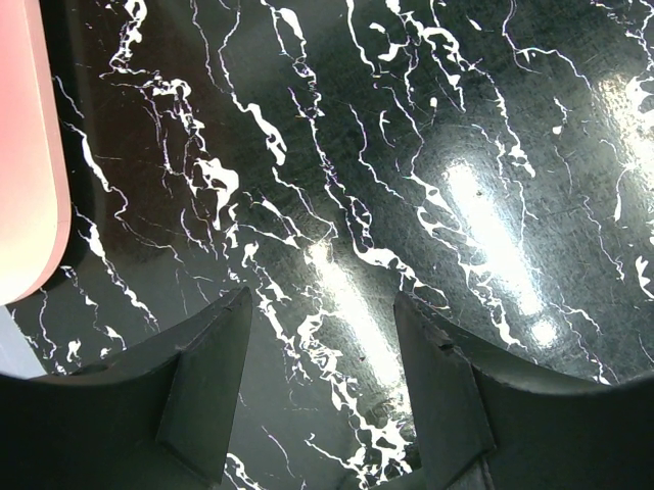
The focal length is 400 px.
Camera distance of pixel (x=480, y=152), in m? About 0.292 m
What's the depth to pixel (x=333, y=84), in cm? About 29.8 cm
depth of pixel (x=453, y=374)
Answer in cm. About 8.5 cm
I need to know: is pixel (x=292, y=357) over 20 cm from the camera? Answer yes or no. Yes
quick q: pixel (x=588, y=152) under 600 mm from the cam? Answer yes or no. Yes
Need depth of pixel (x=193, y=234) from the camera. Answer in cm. About 32.7 cm
